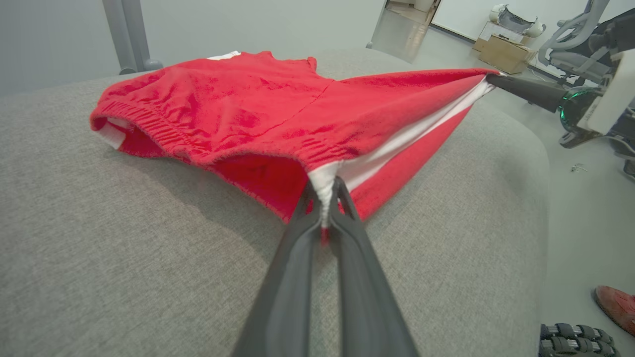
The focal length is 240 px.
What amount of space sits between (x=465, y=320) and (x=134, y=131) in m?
0.273

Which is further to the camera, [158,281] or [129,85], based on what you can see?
[129,85]

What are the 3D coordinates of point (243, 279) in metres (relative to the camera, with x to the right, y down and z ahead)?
(-0.042, 0.062, 0.135)

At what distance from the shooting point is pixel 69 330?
101 mm

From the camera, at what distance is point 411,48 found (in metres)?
2.754

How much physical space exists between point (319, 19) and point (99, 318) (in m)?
0.966

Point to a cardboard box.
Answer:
(503, 47)

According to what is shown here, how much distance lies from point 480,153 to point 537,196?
0.087 metres

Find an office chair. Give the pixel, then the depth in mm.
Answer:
(570,45), 1814 mm

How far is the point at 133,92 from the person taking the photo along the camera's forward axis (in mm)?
178

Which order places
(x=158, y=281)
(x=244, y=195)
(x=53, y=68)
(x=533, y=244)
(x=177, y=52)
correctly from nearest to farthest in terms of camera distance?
(x=158, y=281) → (x=244, y=195) → (x=533, y=244) → (x=53, y=68) → (x=177, y=52)

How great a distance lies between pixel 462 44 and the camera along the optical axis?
346.5cm

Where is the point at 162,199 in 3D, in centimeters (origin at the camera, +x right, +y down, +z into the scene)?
(-10.2, 1.9, 15.8)

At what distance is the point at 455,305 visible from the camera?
0.533 feet

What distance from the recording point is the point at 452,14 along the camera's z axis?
339.4 cm

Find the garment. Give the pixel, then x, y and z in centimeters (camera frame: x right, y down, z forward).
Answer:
(238,114), at (-7.0, -5.0, 21.4)

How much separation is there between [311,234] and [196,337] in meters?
0.090

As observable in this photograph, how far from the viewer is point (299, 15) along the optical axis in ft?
2.566

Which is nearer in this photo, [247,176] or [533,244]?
[247,176]

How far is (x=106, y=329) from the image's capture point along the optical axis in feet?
0.344
